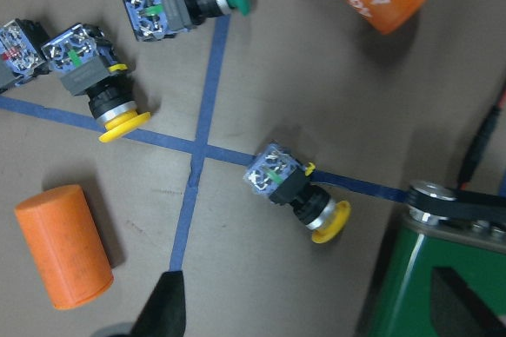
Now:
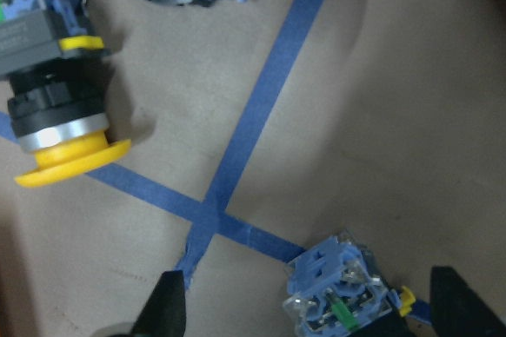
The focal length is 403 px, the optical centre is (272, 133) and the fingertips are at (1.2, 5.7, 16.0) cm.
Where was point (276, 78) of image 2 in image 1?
[216, 66]
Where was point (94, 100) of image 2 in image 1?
[128, 94]
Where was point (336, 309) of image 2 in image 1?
[269, 175]
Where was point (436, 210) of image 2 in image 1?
[317, 118]
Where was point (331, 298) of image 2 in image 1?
[265, 169]
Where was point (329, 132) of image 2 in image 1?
[249, 88]
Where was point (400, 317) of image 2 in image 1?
[305, 176]
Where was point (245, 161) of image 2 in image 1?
[211, 113]
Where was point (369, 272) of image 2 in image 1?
[283, 153]
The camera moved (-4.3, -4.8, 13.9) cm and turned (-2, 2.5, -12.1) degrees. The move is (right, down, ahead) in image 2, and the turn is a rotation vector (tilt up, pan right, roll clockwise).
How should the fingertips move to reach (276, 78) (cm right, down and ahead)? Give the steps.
Match in image 1: (216, 66)
Lens distortion: small
Corrected for the turn = (216, 66) rotated by (2, -2.5, 12.1) degrees = (215, 39)
Disparity in x = 215 - 276 = -61 px
Pixels from centre = 215 - 272 = -57 px
Depth = (focal length × move right - pixels from centre × move ahead) / disparity = (403 × (-4.3) - (-57) × 13.9) / (-61) = (-1732.9 - (-792.3)) / (-61) = -940.6 / (-61) = 15.4 cm
Right of the camera = (x - centre x) × depth / focal length = (276 - 272) × 15.4 / 403 = 0.2 cm
Down from the camera = (y - centre y) × depth / focal length = (78 - 133) × 15.4 / 403 = -2.1 cm
Offset = (right, down, depth) - fingertips = (0.2, -2.1, 15.4) - (1.2, 5.7, 16.0) = (-1.0, -7.8, -0.6) cm
Between the fingers? no
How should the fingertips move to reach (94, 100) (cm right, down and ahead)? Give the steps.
Match in image 1: (128, 94)
Lens distortion: small
Corrected for the turn = (128, 94) rotated by (2, -2.5, 12.1) degrees = (120, 47)
Disparity in y = 47 - 100 = -53 px
Pixels from centre = 47 - 133 = -86 px
Depth = (focal length × move down - pixels from centre × move ahead) / disparity = (403 × (-4.8) - (-86) × 13.9) / (-53) = (-1934.4 - (-1195.4)) / (-53) = -739 / (-53) = 13.9 cm
Right of the camera = (x - centre x) × depth / focal length = (94 - 272) × 13.9 / 403 = -6.1 cm
Down from the camera = (y - centre y) × depth / focal length = (100 - 133) × 13.9 / 403 = -1.1 cm
Offset = (right, down, depth) - fingertips = (-6.1, -1.1, 13.9) - (1.2, 5.7, 16.0) = (-7.3, -6.8, -2.1) cm
Between the fingers? no
